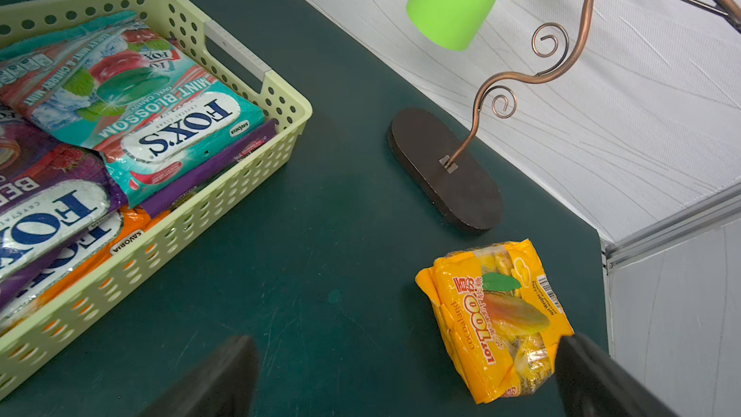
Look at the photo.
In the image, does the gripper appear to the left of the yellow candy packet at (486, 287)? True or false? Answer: True
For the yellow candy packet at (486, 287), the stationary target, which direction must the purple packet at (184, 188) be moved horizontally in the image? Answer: right
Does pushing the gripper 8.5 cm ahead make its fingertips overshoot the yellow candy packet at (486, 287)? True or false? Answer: False
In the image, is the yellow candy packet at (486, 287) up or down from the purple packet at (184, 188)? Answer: down
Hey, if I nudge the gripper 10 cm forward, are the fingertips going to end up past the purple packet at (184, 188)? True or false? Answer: False
